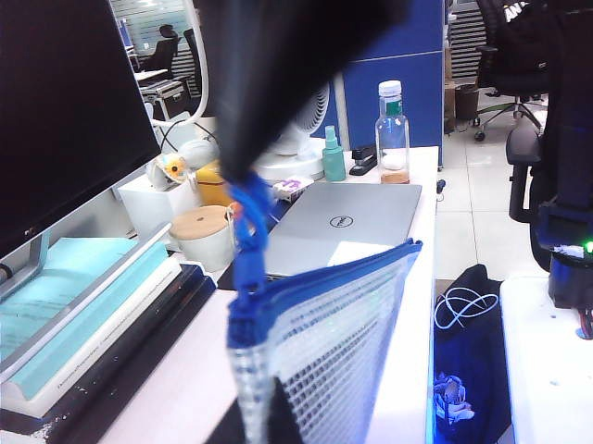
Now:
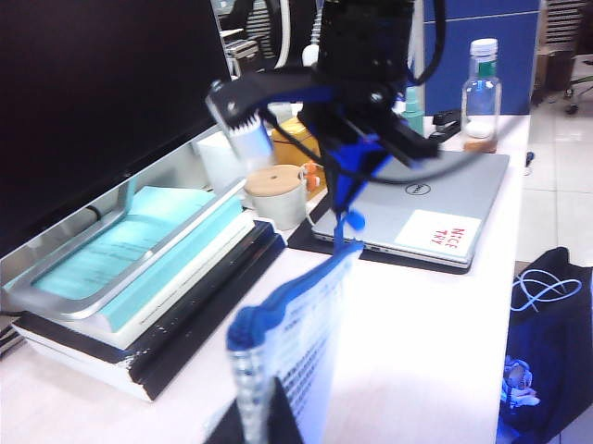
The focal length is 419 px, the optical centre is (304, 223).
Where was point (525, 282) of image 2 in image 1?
[450, 300]
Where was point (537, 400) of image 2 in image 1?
[472, 414]
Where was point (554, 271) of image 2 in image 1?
[475, 287]
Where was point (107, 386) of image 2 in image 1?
out of view
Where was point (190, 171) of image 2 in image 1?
[111, 218]
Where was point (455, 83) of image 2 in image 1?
[374, 117]
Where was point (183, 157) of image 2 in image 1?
[104, 204]
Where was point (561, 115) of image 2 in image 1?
[470, 142]
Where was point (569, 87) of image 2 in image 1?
[476, 116]
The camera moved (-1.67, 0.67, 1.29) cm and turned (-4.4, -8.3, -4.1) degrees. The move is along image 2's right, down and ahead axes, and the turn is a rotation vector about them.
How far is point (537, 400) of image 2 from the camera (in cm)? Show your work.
Match in image 1: (472, 414)
Lens distortion: small
Corrected for the turn = (472, 414) rotated by (4.4, 8.3, 4.1) degrees = (526, 402)
Parallax in x = 526 - 537 = -11 px
Pixels from centre = 526 - 304 = 222 px
Depth = (focal length * move right - pixels from centre * move ahead) / parallax = (419 * (-1.67) - 222 * 1.29) / (-11) = (-699.73 - 286.38) / (-11) = -986.11 / (-11) = 89.6 cm
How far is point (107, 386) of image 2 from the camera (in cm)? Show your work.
Match in image 1: out of view, so can't triangulate
Depth ~ 46.3 cm
